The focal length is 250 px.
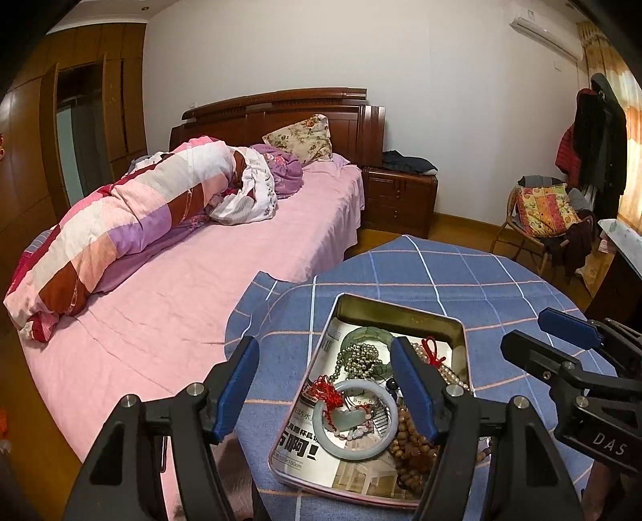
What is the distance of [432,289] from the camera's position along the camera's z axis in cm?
35.4

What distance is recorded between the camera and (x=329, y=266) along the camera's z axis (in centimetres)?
90.5

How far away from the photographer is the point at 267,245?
0.759 m

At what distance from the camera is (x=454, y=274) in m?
0.383

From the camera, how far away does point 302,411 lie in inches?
7.70

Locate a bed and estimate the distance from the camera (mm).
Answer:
(181, 289), 575 mm

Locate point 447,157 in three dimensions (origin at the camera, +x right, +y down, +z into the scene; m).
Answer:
(1.033, -0.992, 1.698)

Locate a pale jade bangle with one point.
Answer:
[355,449]

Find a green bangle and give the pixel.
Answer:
(367, 335)

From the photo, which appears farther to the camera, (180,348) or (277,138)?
(277,138)

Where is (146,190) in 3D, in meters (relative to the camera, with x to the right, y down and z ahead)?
(-0.588, -0.286, 0.630)

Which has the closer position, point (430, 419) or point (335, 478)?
point (430, 419)

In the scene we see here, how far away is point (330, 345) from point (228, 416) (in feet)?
0.659

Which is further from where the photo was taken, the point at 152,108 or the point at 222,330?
the point at 152,108

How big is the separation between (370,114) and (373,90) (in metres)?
0.291

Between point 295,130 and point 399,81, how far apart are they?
94.9 centimetres

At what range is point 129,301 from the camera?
0.525m

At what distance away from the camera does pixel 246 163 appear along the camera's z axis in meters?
1.001

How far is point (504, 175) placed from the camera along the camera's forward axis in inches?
63.18

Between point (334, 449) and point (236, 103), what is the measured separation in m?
2.358

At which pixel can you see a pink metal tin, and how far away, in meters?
[405,317], 0.270 meters
